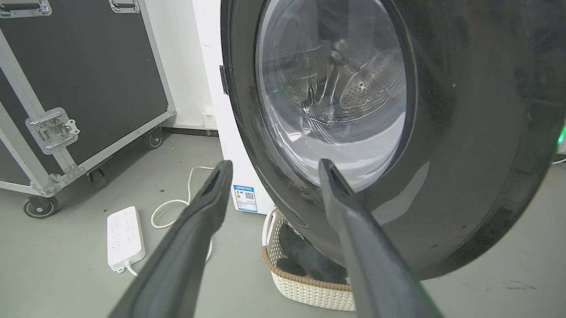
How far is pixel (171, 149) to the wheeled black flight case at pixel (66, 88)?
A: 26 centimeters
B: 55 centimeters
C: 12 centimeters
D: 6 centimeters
B
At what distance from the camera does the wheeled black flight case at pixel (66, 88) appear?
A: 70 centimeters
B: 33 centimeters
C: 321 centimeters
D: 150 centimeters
A
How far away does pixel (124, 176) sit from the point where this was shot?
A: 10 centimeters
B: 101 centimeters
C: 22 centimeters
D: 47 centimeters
B
